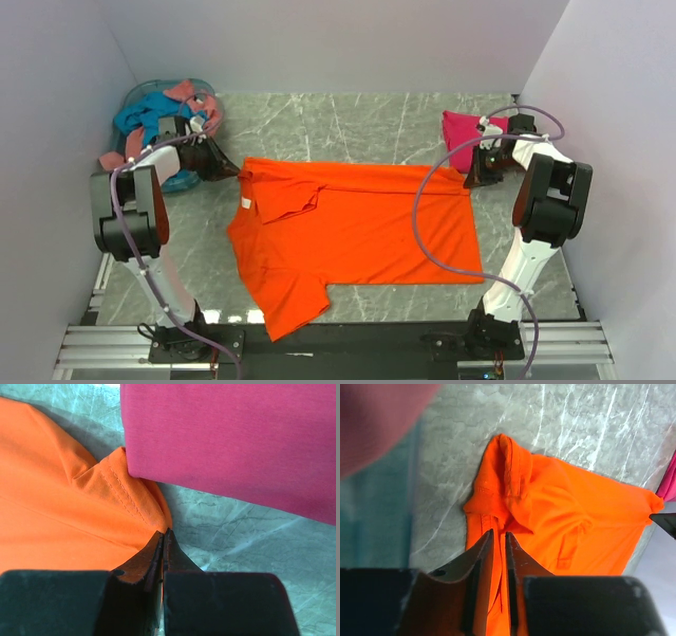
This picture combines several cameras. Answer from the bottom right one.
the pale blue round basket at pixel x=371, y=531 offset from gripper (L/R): Left by 8.3 centimeters
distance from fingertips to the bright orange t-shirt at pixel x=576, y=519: 16.2 centimeters
